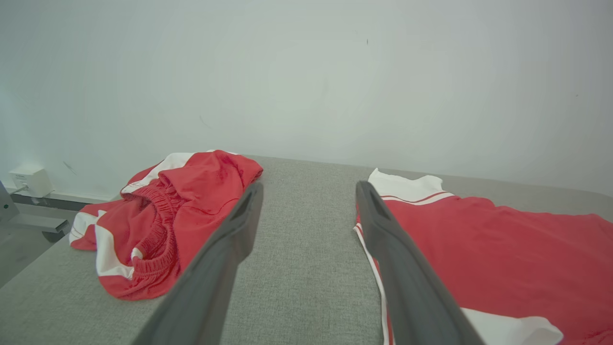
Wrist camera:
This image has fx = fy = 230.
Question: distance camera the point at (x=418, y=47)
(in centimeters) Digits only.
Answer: 52.4

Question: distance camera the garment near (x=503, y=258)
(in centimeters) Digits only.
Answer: 26.0

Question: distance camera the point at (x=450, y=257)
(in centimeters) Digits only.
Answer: 26.2

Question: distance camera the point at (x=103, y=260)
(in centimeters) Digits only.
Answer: 20.7

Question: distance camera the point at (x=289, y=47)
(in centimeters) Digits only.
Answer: 53.3

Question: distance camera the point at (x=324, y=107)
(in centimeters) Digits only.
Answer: 59.1

